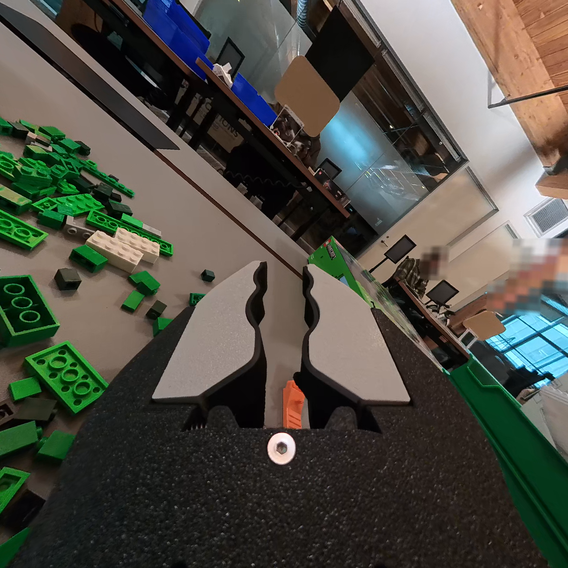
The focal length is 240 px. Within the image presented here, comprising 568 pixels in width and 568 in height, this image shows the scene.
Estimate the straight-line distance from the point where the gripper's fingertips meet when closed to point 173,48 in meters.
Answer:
1.825

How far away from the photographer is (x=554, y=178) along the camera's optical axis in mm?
3277

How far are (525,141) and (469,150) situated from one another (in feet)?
2.283

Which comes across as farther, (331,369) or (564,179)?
(564,179)

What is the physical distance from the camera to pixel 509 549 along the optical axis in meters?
0.041

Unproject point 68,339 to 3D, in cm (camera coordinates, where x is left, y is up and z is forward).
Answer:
(11.0, -2.8, 12.2)

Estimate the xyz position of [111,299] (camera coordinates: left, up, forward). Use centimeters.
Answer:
(11.0, -1.0, 15.3)

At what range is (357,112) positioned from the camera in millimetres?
3220

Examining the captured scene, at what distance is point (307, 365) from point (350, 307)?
0.109 feet

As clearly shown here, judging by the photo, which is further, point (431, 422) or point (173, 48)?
point (173, 48)

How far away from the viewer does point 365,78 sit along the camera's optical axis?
3.070 metres

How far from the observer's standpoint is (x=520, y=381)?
141.6cm

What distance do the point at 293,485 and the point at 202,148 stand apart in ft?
13.562

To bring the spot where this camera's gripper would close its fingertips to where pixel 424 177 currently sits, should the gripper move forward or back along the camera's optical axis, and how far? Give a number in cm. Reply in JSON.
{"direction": "forward", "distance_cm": 342.7}

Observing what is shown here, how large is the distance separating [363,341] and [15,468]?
13.0cm

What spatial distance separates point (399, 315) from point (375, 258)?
399.5 centimetres

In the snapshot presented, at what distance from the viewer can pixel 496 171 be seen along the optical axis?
134.14 inches

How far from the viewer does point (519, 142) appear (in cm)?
322.5

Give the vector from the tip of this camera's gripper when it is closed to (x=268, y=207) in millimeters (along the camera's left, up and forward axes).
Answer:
(132, 625, 1835)

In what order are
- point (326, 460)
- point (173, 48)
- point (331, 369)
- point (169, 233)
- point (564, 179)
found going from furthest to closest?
1. point (564, 179)
2. point (173, 48)
3. point (169, 233)
4. point (331, 369)
5. point (326, 460)

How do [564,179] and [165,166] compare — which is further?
[564,179]

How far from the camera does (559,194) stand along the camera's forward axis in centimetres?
321.5

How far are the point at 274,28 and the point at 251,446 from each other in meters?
4.215

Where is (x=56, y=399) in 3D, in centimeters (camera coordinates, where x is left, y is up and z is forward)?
(9.8, -5.0, 10.3)

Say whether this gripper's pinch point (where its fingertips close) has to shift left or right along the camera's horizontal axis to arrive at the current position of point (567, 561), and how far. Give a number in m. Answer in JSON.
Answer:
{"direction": "right", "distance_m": 0.147}

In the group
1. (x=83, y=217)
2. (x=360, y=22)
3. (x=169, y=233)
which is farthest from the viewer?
(x=360, y=22)

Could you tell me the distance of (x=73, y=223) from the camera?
16.2 centimetres
